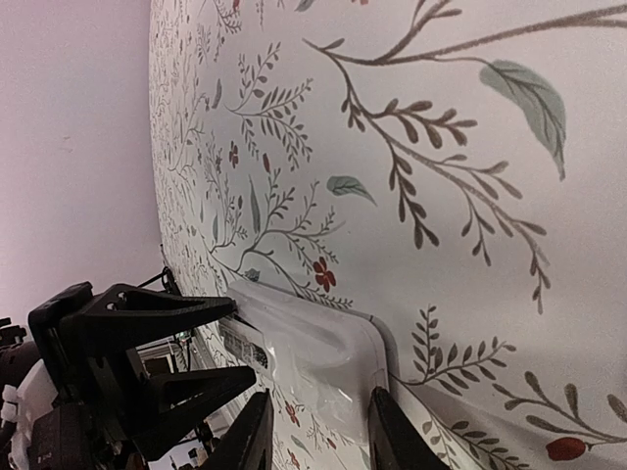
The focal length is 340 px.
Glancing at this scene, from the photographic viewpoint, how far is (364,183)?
0.328 ft

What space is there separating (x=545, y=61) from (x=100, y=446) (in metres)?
0.230

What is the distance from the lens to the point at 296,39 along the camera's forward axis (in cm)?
11.6

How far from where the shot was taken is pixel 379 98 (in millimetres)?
87

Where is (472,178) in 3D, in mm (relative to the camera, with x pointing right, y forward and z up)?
(35, 68, 12)

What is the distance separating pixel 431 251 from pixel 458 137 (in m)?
0.030

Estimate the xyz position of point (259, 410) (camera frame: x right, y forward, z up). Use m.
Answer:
(-0.015, 0.081, -0.048)

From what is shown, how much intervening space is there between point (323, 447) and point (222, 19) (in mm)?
270

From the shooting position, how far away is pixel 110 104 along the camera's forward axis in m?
0.605

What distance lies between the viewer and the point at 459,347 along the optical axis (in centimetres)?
7.8

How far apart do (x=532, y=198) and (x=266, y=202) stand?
0.128 m

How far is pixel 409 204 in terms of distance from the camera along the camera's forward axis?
8.6 cm

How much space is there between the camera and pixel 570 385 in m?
0.052

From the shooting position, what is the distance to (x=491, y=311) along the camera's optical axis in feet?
0.226

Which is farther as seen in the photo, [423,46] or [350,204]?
[350,204]

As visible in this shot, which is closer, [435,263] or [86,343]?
[435,263]

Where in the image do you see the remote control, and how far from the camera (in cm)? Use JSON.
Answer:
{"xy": [313, 352], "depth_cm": 11.0}
